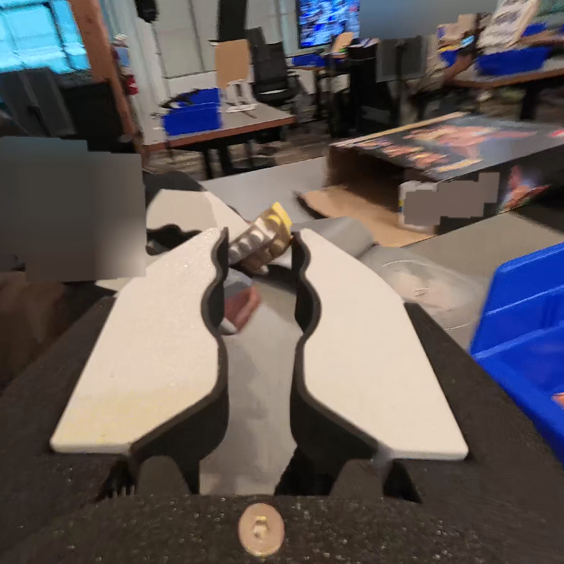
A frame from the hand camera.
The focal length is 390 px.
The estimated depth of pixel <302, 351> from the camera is 3 inches.
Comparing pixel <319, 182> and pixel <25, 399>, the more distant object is pixel <319, 182>.
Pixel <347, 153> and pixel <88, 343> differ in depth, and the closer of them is pixel <88, 343>.
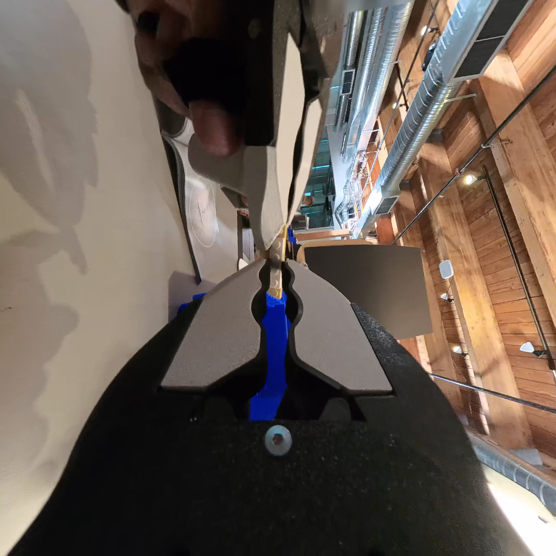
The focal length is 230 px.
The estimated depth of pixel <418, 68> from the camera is 153 inches.
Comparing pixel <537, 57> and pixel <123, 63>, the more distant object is pixel <537, 57>.
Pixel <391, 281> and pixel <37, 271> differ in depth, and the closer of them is pixel <37, 271>.
